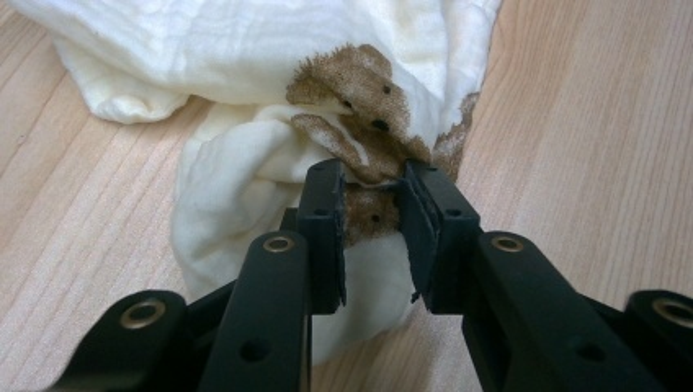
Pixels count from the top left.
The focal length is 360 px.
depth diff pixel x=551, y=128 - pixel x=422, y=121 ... 30 mm
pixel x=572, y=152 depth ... 123 mm
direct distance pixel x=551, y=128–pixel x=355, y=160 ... 78 mm
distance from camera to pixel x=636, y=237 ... 115 mm
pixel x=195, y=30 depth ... 101 mm
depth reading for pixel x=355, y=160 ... 95 mm
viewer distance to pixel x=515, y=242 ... 73 mm
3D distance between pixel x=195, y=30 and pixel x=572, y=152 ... 128 mm
